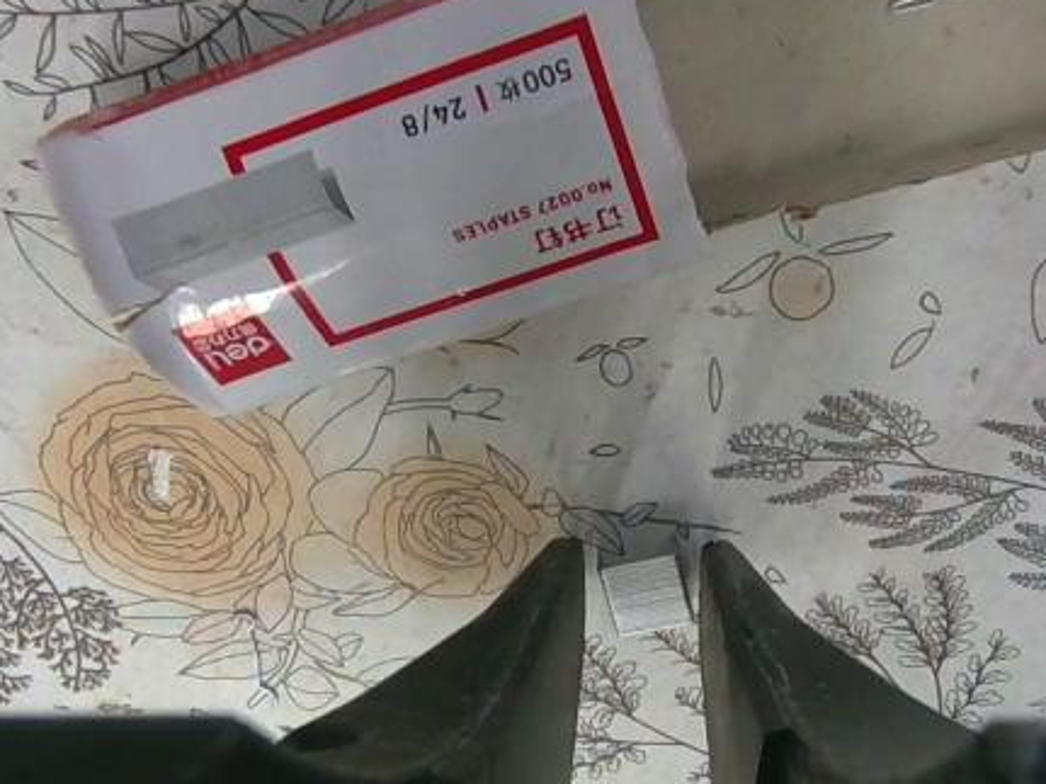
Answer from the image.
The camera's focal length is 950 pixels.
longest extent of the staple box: 66 millimetres
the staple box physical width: 37 millimetres
